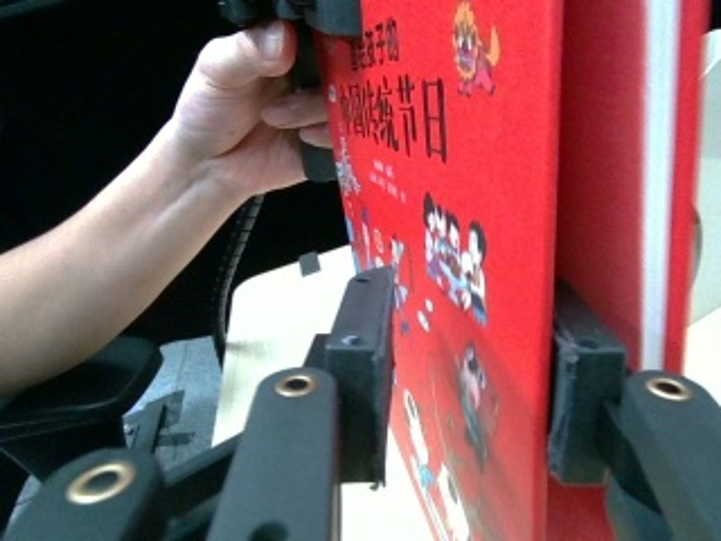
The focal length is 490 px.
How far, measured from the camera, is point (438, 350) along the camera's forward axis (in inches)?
5.64

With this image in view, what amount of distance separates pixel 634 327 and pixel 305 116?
231mm

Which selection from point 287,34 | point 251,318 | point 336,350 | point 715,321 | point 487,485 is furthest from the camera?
point 251,318

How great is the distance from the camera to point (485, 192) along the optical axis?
0.261ft

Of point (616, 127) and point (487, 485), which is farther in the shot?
point (487, 485)

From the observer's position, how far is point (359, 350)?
73 millimetres

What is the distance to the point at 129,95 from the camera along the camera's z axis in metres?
1.022

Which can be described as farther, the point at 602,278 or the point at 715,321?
the point at 715,321

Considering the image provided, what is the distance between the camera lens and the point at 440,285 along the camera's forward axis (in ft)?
0.396

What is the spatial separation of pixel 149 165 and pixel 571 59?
11.48 inches

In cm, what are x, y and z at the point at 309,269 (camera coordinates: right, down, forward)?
(-5.1, -0.1, 51.3)

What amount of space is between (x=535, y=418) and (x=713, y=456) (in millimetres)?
27

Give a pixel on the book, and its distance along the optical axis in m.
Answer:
[458, 226], 0.093 m

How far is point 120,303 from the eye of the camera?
0.362 m

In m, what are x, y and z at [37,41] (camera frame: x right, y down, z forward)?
(-0.588, -0.419, 0.948)

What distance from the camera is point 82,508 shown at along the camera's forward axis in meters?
0.052

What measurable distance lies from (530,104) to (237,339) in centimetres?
40.8

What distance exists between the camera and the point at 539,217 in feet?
0.213
